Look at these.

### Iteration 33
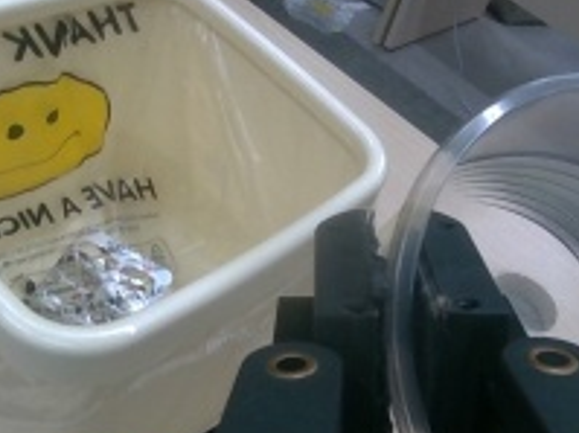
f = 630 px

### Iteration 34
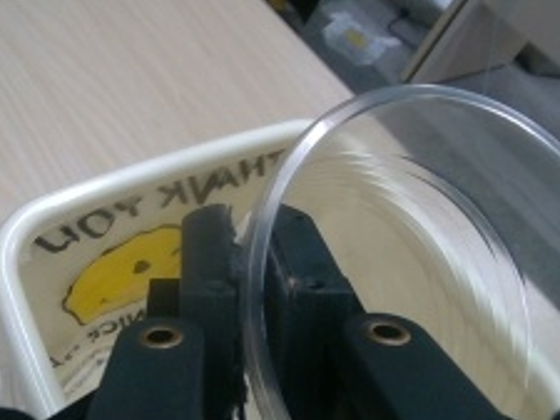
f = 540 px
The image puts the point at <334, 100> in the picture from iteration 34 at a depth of 505mm.
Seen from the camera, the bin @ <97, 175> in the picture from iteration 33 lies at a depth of 352mm.
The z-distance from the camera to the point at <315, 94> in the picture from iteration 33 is 263mm.
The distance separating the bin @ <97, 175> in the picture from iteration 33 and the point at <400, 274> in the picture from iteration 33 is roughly 290mm.
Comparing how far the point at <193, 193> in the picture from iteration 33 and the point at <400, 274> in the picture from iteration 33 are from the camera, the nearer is the point at <400, 274> in the picture from iteration 33.
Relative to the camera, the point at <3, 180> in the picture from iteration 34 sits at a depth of 326mm.
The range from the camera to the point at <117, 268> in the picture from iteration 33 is 322mm.
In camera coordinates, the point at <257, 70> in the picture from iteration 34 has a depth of 489mm.
